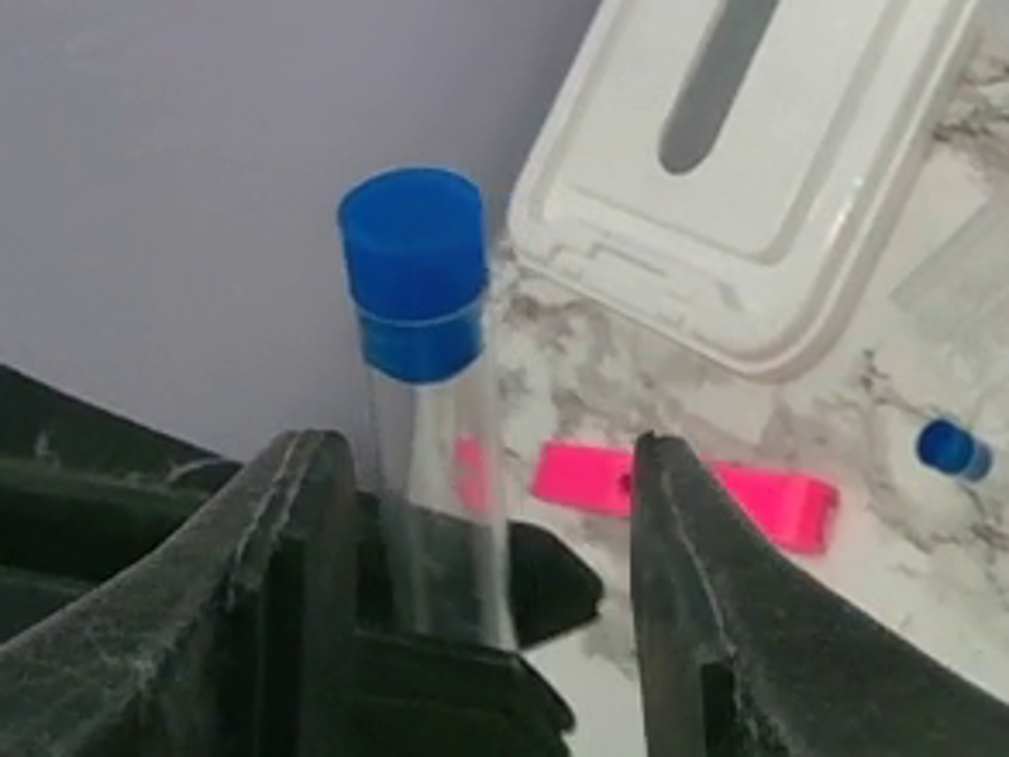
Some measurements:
Q: With an aperture of 28mm, is the gripper wide enough for the blue cap located at (418, 252)?
A: Yes.
Q: The blue cap located at (418, 252) stays put; if you carried the white lid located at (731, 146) there, would you move it right or left across the image?
A: Left.
Q: If a person carried the white lid to the blue cap located at (418, 252), would they be moving it farther from the camera or closer to the camera?
A: Closer.
